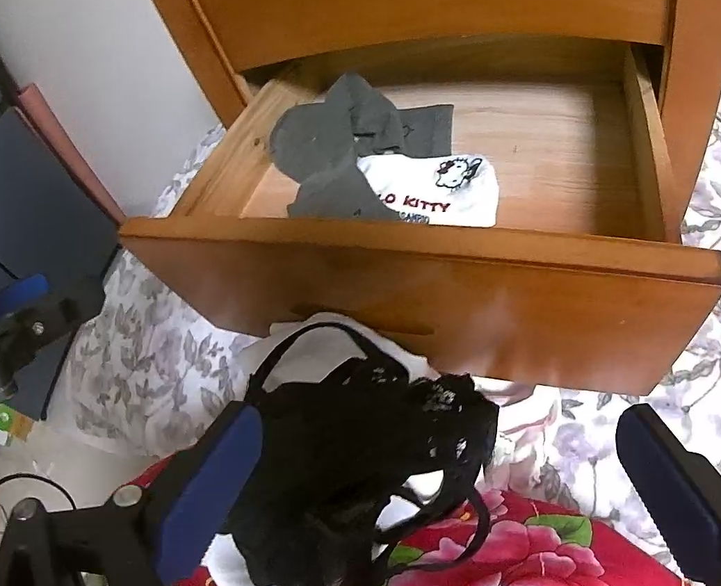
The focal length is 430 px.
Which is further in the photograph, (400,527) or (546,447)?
(546,447)

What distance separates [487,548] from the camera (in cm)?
20.6

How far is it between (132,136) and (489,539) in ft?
4.79

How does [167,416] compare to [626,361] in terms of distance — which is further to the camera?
[167,416]

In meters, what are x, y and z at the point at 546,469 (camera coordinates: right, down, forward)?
(0.165, 0.165, 0.341)

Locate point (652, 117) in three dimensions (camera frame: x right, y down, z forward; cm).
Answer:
(19.1, -11.9, 21.9)

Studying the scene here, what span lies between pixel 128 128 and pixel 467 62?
121.2cm

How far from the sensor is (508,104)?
14.16 inches

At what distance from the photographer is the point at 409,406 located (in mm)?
195

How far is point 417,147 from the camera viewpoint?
35.6cm

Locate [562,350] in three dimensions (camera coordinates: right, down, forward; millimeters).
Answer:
(109, 32, 213)

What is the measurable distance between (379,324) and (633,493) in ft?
0.93

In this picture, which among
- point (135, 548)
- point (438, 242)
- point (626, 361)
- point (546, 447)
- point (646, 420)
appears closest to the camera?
point (135, 548)

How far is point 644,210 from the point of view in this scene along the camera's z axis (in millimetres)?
235

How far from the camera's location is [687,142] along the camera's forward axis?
0.25 metres

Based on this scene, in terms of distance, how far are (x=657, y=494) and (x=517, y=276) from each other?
0.363ft

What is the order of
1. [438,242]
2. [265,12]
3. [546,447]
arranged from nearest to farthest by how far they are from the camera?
[438,242], [265,12], [546,447]

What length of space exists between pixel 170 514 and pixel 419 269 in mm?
147

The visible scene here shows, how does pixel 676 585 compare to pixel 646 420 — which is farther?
pixel 676 585

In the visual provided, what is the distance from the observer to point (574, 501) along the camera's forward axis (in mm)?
315

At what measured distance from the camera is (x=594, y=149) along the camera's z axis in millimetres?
300

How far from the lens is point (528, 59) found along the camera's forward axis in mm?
360

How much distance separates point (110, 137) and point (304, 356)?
4.762ft
